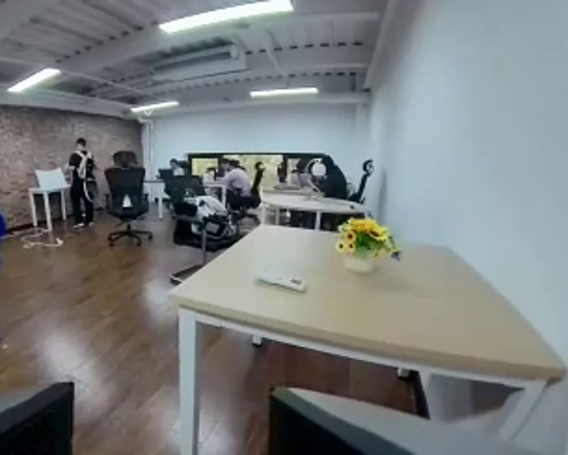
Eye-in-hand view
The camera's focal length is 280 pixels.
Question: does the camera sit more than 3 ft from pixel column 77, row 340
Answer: yes

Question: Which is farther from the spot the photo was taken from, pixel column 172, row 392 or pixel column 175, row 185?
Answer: pixel column 175, row 185

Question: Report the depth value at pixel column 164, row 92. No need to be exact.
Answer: 17 ft

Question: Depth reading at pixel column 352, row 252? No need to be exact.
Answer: 3 ft

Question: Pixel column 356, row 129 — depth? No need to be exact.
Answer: 18 ft

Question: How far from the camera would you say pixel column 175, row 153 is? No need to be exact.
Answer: 18 ft

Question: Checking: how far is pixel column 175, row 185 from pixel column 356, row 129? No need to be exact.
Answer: 14 ft

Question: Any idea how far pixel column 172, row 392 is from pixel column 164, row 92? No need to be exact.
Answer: 19 ft

